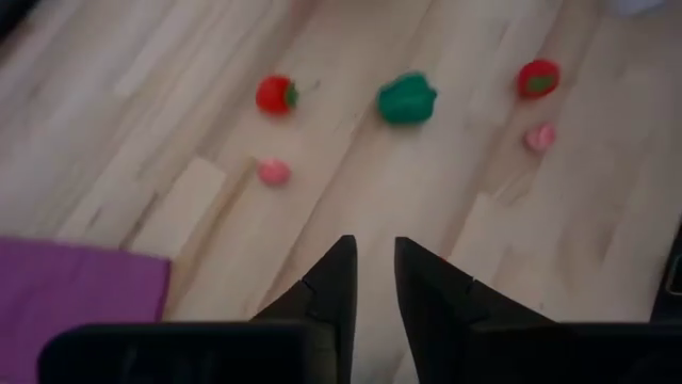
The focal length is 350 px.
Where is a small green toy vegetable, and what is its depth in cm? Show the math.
Position in the image: (406, 97)
Edges: (377, 98), (435, 98)
Size in the image = 435 - 377 = 58 px
True size ≈ 5.6 cm
Depth = focal length × true size / size in the image = 350 × 5.6 / 58 = 33.8 cm
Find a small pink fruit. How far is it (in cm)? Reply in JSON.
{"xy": [540, 137], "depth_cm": 35.5}
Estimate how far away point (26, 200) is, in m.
0.335
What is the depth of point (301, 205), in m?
0.343
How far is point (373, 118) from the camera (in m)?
0.369
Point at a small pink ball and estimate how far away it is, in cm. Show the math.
Position in the image: (273, 169)
Edges: (258, 172), (290, 172)
Size in the image = 290 - 258 = 32 px
True size ≈ 3.1 cm
Depth = focal length × true size / size in the image = 350 × 3.1 / 32 = 33.9 cm
